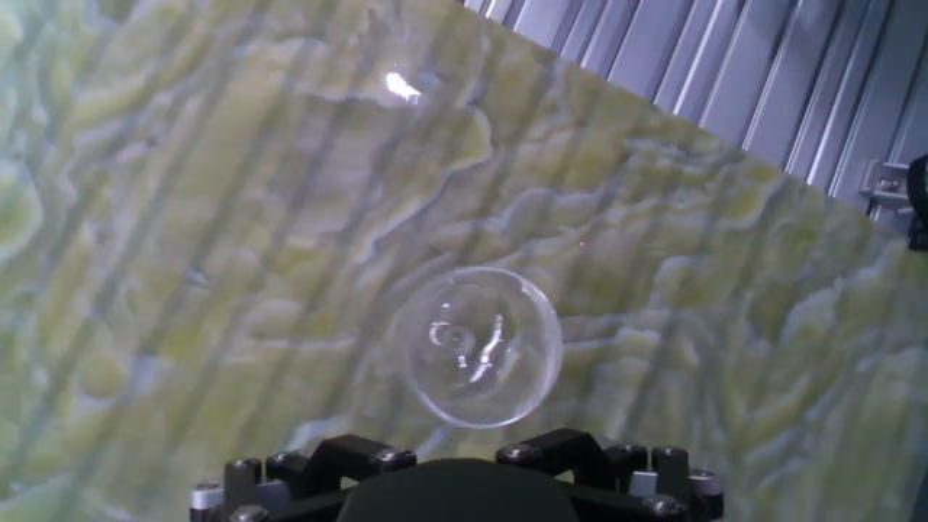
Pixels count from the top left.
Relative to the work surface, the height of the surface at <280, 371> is 0 centimeters.
